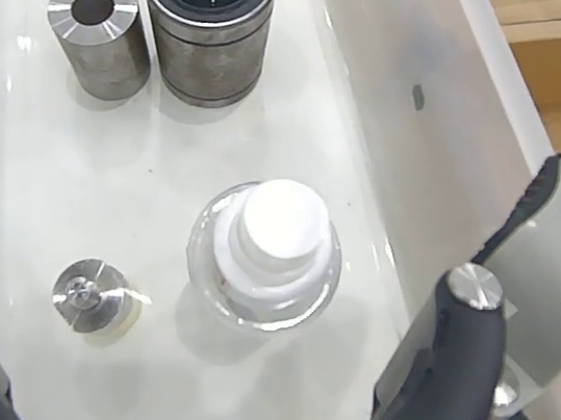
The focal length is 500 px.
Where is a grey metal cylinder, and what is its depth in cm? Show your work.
Pixel: (94, 12)
Edge pixels: (66, 54), (139, 17)
Size in pixels = sqrt((139 - 66)^2 + (54 - 17)^2) = 82 px
Physical size ≈ 3.5 cm
Depth = focal length * physical size / size in pixels = 500 * 3.5 / 82 = 21.3 cm
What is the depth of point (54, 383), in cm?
20.4
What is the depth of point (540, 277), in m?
0.081
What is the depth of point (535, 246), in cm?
8.2
